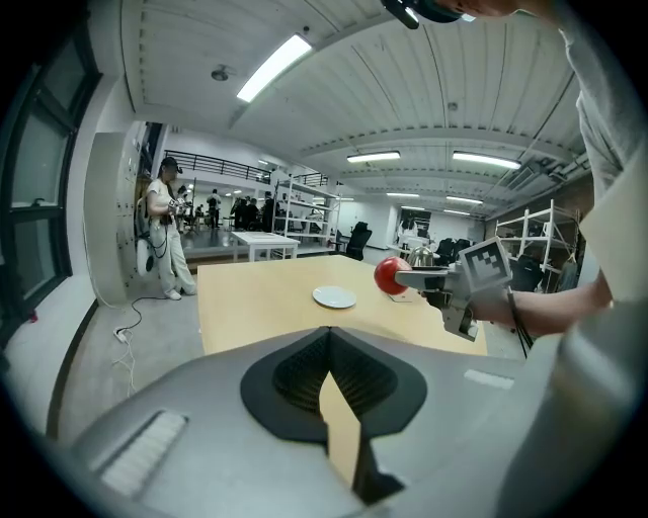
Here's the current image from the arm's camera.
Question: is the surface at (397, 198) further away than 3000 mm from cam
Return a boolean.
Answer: True

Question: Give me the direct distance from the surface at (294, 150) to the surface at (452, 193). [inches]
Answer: 203.0 in.

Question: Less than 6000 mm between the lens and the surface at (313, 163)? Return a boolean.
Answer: True

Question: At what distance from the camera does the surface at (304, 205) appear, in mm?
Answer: 3688 mm.

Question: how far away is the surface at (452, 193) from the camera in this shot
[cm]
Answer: 409.0 cm.

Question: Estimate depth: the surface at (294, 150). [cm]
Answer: 336.9 cm.

